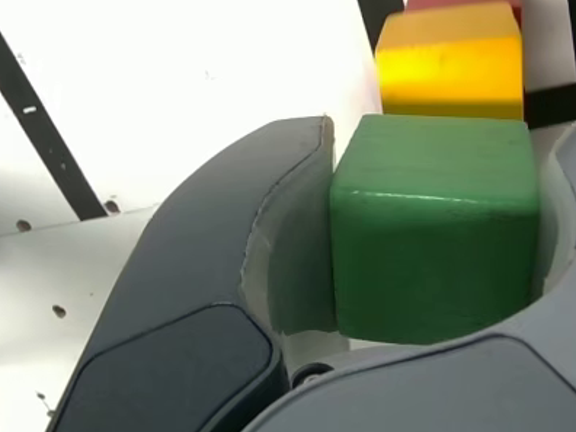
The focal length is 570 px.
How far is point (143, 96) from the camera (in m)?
0.274
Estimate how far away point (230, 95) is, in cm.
26.5
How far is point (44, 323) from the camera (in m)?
0.375
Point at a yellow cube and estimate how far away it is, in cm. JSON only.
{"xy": [450, 61], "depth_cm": 15.5}
